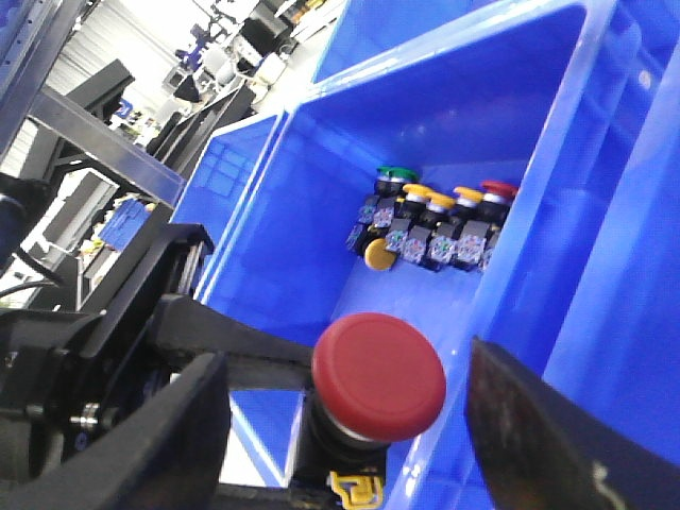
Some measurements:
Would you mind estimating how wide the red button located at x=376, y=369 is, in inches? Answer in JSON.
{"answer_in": 1.5}
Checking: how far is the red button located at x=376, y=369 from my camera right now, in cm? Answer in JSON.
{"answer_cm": 14.1}
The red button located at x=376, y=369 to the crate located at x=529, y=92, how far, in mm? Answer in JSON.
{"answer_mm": 312}
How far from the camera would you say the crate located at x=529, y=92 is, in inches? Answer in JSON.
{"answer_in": 15.2}
